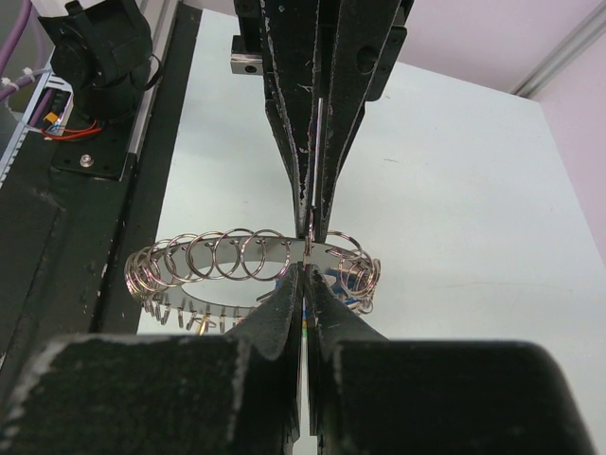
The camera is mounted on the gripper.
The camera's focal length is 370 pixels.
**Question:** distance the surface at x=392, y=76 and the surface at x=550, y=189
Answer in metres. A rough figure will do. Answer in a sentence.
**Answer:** It's about 0.35 m.

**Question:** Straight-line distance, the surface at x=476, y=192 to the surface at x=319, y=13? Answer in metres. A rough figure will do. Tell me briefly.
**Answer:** Approximately 0.54 m.

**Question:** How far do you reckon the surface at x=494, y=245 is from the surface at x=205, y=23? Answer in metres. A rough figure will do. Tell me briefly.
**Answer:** Around 0.58 m.

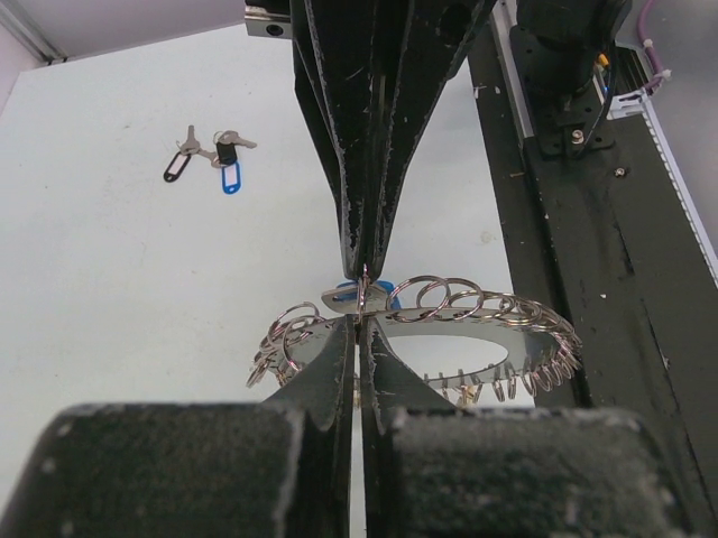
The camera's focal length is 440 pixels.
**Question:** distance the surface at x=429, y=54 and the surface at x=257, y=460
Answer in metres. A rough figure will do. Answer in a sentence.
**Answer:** It's about 0.11 m.

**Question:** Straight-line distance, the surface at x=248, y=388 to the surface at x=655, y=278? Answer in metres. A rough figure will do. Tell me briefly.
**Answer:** Approximately 0.37 m.

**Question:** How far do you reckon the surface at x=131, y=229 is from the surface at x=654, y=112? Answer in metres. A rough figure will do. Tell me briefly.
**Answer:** Around 0.59 m.

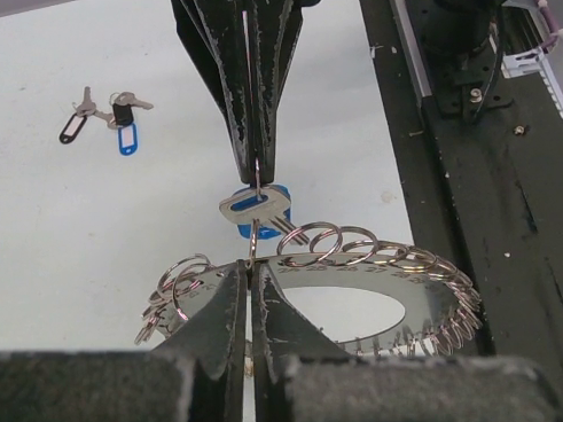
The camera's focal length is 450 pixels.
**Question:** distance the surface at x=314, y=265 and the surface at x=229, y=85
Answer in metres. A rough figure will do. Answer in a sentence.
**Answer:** It's about 0.07 m.

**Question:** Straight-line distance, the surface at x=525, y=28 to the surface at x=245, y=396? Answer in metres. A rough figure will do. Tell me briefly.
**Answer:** Approximately 0.57 m.

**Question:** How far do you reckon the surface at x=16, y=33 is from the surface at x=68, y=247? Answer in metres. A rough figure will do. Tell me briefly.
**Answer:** Around 0.41 m.

